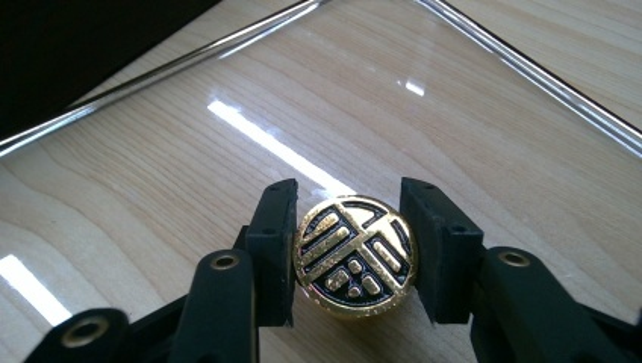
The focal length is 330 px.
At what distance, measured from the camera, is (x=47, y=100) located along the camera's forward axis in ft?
0.459

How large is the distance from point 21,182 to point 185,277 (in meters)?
0.082

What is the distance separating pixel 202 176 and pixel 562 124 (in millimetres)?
151

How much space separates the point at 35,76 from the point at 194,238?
95 mm

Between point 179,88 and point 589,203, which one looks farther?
point 179,88

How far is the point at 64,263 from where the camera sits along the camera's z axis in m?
0.114

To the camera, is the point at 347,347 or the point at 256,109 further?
the point at 256,109

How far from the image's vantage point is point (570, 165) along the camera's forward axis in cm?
12.9

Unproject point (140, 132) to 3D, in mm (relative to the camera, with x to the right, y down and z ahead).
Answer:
(-77, -21, 140)

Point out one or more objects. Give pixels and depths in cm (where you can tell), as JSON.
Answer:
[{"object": "wooden table", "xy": [576, 21], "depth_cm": 16.8}, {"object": "round gold-and-black token", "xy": [356, 256], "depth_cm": 8.0}, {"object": "clear glass tray", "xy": [491, 46]}]

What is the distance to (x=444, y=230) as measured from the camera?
0.234 feet

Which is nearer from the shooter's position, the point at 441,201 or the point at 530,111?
the point at 441,201

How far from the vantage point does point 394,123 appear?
140 millimetres

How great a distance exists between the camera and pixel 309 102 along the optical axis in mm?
146

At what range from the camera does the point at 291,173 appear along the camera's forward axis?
5.11 inches

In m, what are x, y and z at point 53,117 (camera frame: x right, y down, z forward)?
(-0.118, -0.028, 0.144)

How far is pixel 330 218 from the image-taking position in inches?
3.31

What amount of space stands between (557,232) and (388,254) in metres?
0.077
